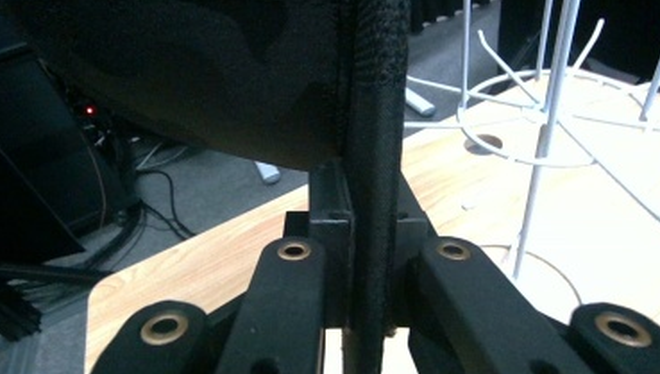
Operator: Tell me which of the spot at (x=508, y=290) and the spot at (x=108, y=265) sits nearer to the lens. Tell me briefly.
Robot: The spot at (x=508, y=290).
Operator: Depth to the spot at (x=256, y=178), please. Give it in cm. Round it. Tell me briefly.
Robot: Its depth is about 156 cm.
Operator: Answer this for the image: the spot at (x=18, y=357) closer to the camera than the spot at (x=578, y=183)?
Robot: no
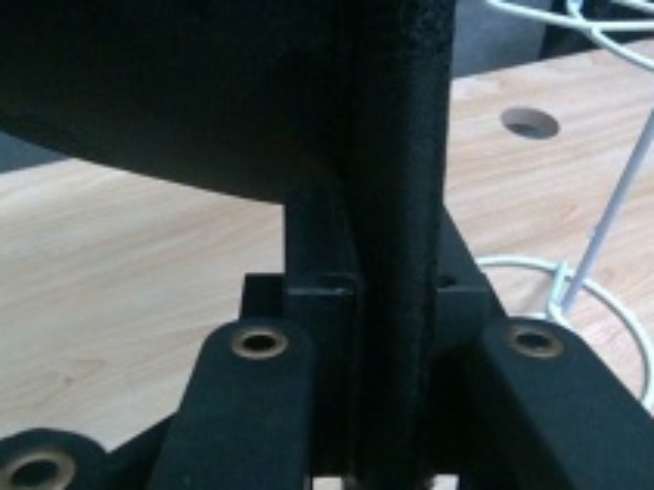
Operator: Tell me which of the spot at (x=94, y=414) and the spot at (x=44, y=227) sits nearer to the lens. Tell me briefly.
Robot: The spot at (x=94, y=414).
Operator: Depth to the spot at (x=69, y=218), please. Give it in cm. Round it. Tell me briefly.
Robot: Its depth is about 44 cm.
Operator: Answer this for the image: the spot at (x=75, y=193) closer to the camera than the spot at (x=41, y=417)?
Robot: no
